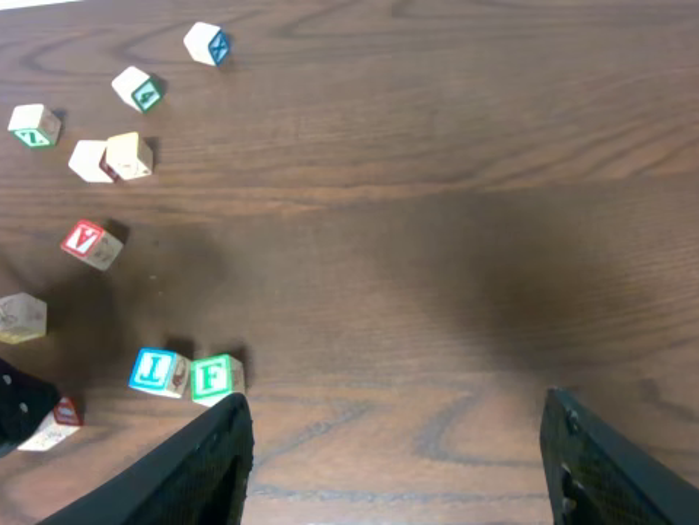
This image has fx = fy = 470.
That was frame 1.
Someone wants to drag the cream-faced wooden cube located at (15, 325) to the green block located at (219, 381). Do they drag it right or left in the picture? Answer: right
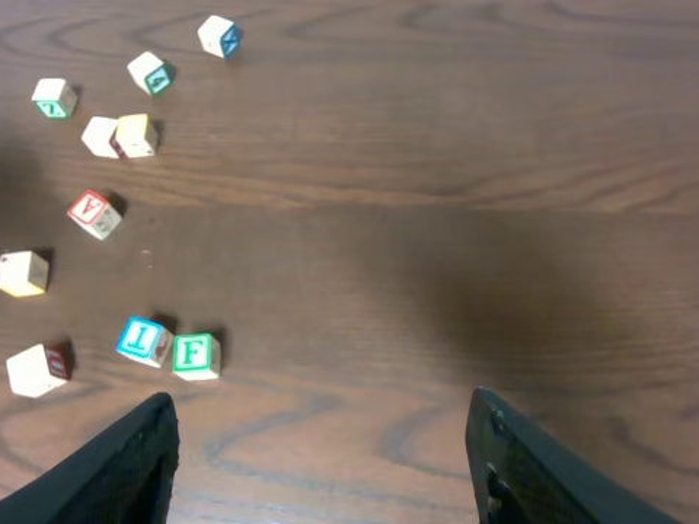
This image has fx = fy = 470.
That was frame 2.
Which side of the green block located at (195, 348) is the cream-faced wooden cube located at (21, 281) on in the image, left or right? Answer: left
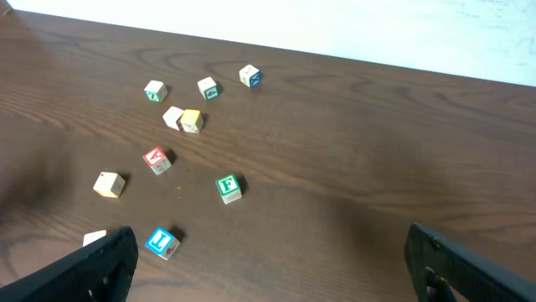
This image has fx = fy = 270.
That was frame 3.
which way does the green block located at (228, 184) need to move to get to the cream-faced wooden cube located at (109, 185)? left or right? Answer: left
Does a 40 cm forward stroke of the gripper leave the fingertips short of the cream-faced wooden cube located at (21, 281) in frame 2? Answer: no
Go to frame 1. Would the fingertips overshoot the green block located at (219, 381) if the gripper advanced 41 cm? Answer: yes
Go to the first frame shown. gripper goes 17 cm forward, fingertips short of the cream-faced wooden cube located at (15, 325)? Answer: yes
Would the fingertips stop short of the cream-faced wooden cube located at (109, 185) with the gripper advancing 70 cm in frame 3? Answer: no
